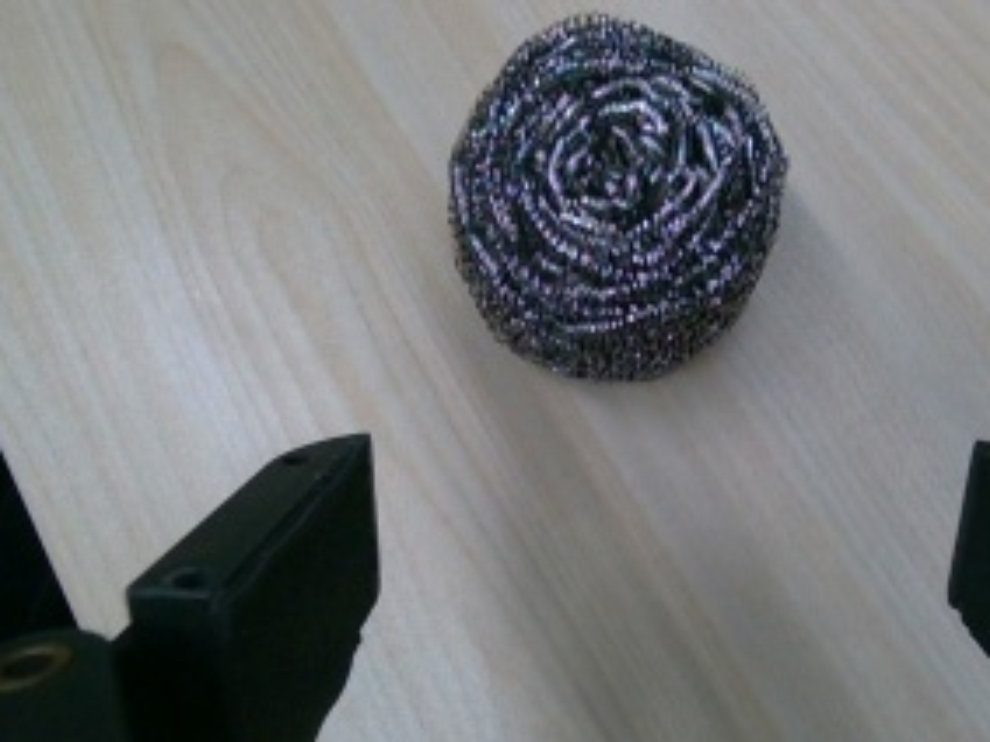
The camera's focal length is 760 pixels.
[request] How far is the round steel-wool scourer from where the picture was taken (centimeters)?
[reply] 12.1 cm
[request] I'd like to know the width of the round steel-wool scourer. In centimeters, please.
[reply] 5.6 cm
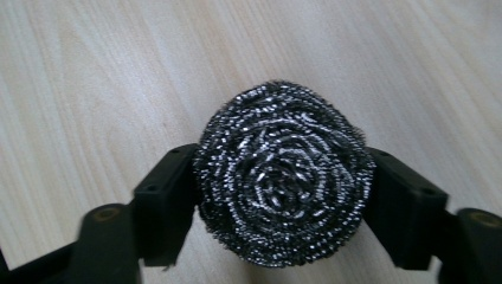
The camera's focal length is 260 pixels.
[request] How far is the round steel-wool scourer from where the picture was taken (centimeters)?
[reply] 6.3 cm
